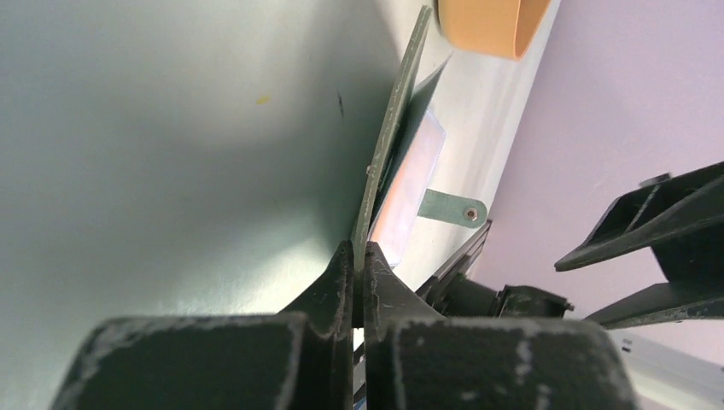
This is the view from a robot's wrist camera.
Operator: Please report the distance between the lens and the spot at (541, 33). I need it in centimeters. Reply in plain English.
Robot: From the viewpoint of this photo, the spot at (541, 33) is 55.9 cm away.
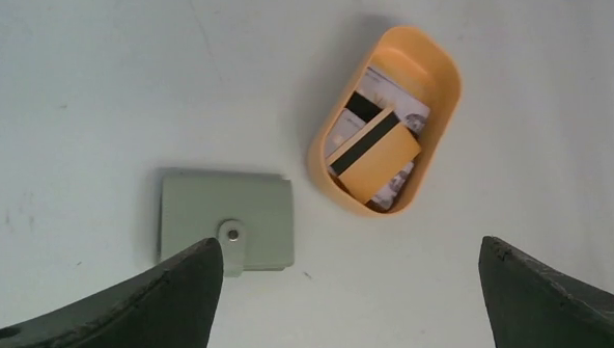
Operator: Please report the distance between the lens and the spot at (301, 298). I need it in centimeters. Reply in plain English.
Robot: From the viewpoint of this photo, the spot at (301, 298) is 39.1 cm away.
